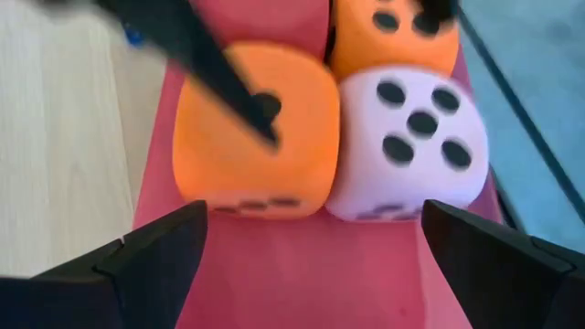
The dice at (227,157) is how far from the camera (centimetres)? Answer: About 13.1 centimeters
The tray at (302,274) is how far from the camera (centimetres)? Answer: About 19.3 centimeters
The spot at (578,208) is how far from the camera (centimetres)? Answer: About 133.0 centimeters
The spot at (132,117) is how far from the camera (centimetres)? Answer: About 21.4 centimeters
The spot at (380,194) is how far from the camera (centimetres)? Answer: About 14.7 centimeters
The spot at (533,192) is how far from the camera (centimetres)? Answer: About 131.7 centimeters
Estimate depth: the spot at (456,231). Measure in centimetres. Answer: About 8.8 centimeters
